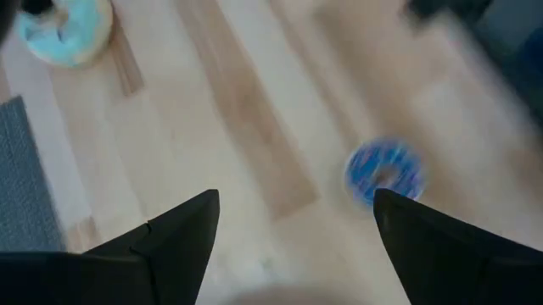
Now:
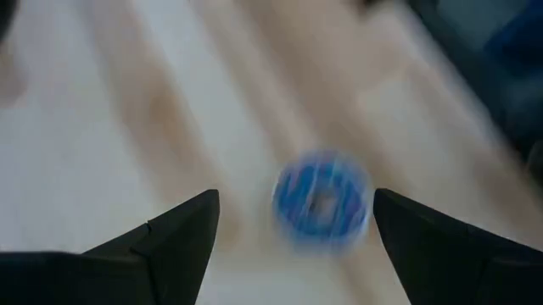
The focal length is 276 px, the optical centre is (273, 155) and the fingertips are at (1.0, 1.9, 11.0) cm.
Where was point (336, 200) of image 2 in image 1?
[397, 176]
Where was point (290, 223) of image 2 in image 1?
[361, 192]
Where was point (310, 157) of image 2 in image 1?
[374, 142]
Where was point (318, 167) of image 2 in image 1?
[384, 149]
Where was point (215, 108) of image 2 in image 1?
[297, 104]
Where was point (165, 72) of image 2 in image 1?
[253, 72]
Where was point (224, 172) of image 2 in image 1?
[304, 152]
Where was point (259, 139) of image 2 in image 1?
[333, 127]
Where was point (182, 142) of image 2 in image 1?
[270, 130]
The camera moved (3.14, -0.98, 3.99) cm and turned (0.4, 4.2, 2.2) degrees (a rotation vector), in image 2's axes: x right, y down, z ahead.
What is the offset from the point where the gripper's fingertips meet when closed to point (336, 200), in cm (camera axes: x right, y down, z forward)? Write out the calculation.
Match in image 1: (397, 176)
Lens distortion: small
Without the rotation = (397, 176) rotated by (-0.4, -4.2, -2.2) degrees = (374, 173)
Shift in x = 374 - 336 = 38 px
Pixels from centre = 374 - 273 = 101 px
Depth = (focal length × move right - pixels from centre × move ahead) / shift = (276 × 3.14 - 101 × 3.99) / 38 = (866.64 - 402.99) / 38 = 463.65 / 38 = 12.2 cm
Right of the camera = (x - centre x) × depth / focal length = (336 - 273) × 12.2 / 276 = 2.8 cm
Down from the camera = (y - centre y) × depth / focal length = (200 - 155) × 12.2 / 276 = 2.0 cm
Offset = (right, down, depth) - fingertips = (2.8, 2.0, 12.2) - (1.0, 1.9, 11.0) = (1.8, 0.1, 1.2) cm
Between the fingers? maybe
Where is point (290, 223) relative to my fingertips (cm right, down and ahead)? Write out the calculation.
Match in image 1: (361, 192)
Lens distortion: small
Without the rotation = (361, 192) rotated by (-0.4, -4.2, -2.2) degrees = (341, 190)
Shift in x = 341 - 290 = 51 px
Pixels from centre = 341 - 273 = 68 px
Depth = (focal length × move right - pixels from centre × move ahead) / shift = (276 × 3.14 - 68 × 3.99) / 51 = (866.64 - 271.32) / 51 = 595.32 / 51 = 11.7 cm
Right of the camera = (x - centre x) × depth / focal length = (290 - 273) × 11.7 / 276 = 0.7 cm
Down from the camera = (y - centre y) × depth / focal length = (223 - 155) × 11.7 / 276 = 2.9 cm
Offset = (right, down, depth) - fingertips = (0.7, 2.9, 11.7) - (1.0, 1.9, 11.0) = (-0.3, 1.0, 0.7) cm
Between the fingers? maybe
